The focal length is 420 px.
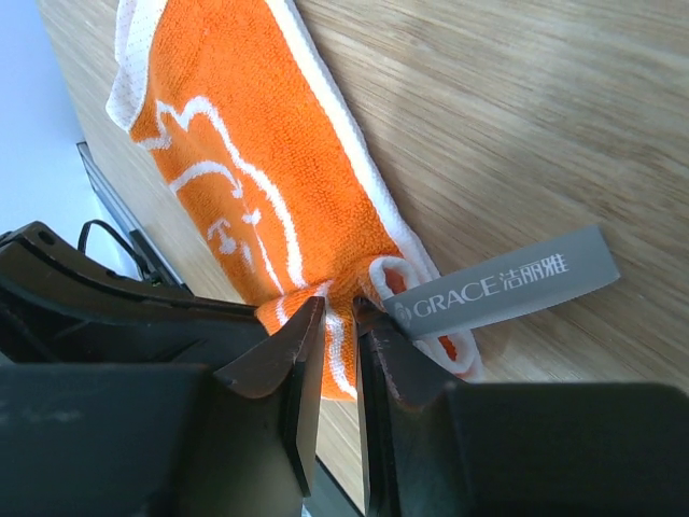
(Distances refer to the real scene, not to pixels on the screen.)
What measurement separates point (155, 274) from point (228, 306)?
11.54 inches

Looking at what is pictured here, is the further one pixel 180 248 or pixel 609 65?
pixel 180 248

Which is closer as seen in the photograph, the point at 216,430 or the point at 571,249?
the point at 216,430

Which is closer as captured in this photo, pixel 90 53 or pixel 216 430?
pixel 216 430

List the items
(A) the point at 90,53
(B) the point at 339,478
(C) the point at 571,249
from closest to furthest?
1. (C) the point at 571,249
2. (B) the point at 339,478
3. (A) the point at 90,53

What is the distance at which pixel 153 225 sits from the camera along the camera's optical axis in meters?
0.43

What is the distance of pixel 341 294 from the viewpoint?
0.14 m

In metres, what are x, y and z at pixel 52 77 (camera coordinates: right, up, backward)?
(-0.381, 0.234, -0.540)

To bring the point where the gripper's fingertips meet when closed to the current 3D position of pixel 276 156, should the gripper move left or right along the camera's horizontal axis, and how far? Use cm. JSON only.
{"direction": "left", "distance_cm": 2.2}

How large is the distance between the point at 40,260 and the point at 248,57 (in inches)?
4.76

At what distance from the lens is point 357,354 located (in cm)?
12.7

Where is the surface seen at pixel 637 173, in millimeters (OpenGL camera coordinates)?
(54, 16, -77)

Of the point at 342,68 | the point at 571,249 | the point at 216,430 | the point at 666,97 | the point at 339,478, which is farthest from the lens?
the point at 339,478

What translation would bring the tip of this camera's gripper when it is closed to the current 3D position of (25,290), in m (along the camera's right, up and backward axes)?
(-0.114, 0.006, -0.003)

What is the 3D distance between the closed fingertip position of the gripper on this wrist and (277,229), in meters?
0.04

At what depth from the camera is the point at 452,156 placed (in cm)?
10.8

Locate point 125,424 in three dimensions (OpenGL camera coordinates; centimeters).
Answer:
(-1.7, -1.3, -3.2)

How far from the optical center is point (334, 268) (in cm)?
14.7

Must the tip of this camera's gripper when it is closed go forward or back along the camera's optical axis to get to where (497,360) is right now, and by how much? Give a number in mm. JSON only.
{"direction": "back", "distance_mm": 25}

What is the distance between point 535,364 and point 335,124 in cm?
9.0

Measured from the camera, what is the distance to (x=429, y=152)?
11.4 centimetres

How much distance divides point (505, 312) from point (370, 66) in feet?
0.25

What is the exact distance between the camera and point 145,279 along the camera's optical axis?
46.9 cm

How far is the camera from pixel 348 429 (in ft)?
0.79

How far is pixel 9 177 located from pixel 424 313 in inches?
26.98

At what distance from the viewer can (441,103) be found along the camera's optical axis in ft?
0.34

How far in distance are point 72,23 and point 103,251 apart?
1.490 feet
